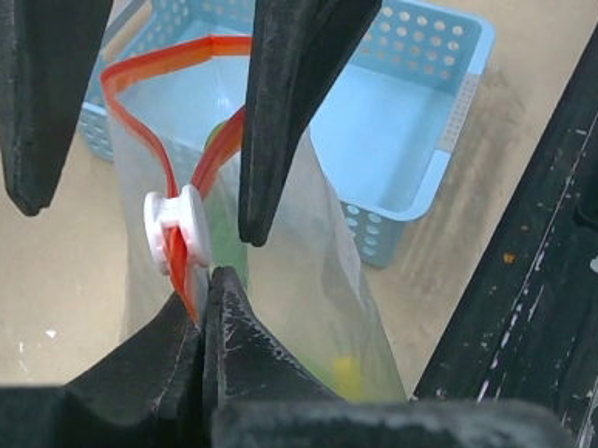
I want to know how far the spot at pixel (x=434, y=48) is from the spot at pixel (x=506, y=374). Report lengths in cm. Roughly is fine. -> Straight line: 26 centimetres.
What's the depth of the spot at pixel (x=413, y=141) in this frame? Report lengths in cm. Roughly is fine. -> The camera is 51 centimetres from the spot at pixel (x=413, y=141).
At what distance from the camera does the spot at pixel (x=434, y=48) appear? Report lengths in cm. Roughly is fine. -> About 51 centimetres from the camera.
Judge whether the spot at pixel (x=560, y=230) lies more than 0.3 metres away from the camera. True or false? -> True
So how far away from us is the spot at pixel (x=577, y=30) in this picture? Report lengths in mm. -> I'd estimate 592 millimetres.
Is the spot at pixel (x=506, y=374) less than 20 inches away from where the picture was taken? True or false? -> True
